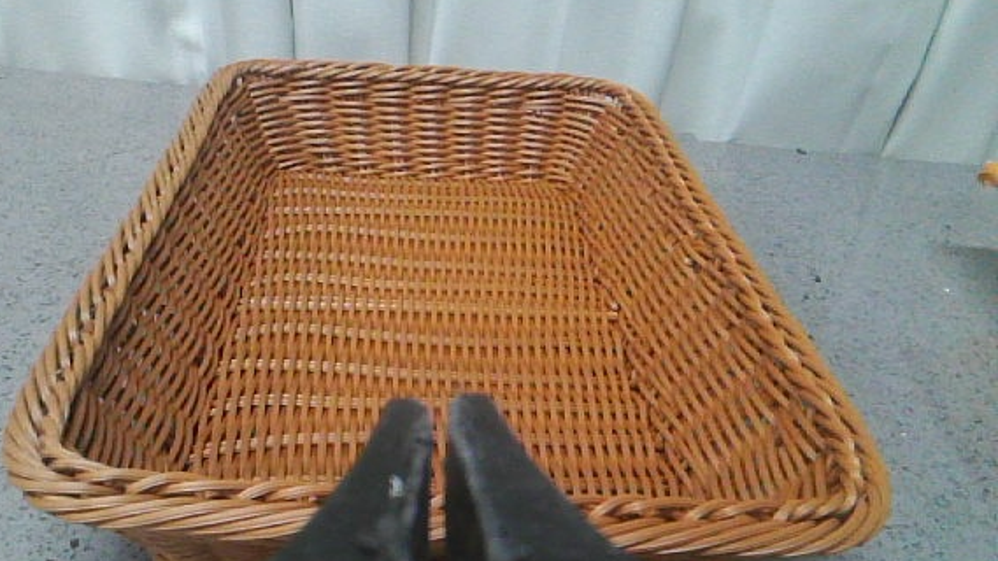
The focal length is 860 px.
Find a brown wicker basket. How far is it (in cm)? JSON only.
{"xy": [141, 482], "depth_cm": 21.0}
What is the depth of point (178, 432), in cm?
29.7
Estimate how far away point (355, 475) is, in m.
0.088
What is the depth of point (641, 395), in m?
0.344
